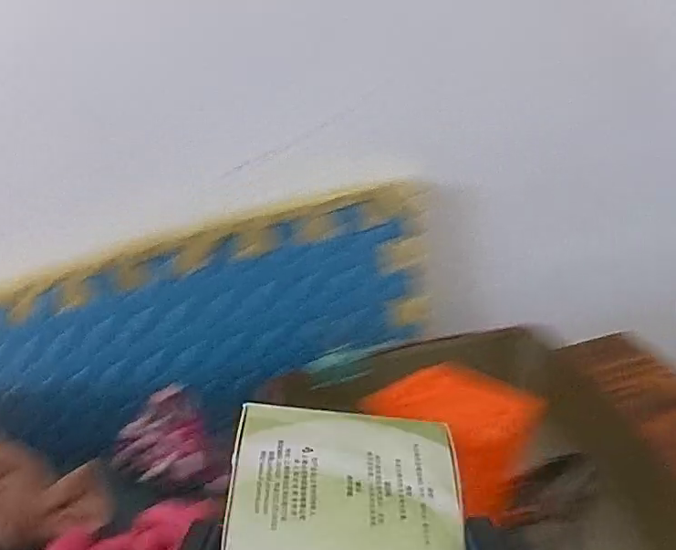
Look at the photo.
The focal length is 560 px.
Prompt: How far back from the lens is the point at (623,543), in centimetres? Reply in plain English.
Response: Its depth is about 22.7 cm.

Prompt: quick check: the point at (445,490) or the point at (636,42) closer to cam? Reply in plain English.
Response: The point at (445,490), by the look of it.

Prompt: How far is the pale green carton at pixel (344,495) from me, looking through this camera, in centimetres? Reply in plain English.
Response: Maybe 10.8 cm.

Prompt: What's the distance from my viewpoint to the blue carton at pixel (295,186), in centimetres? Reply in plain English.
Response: This image doesn't seem to have a blue carton in it.

